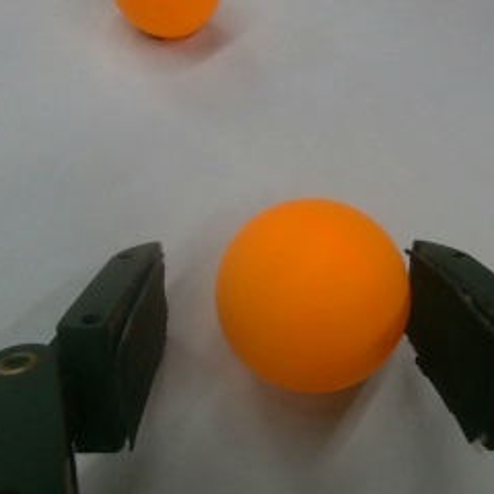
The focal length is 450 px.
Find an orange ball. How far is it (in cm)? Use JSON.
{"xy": [313, 280], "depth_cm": 7.8}
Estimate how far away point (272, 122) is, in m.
0.150
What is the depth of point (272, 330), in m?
0.080
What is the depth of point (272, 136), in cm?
14.7
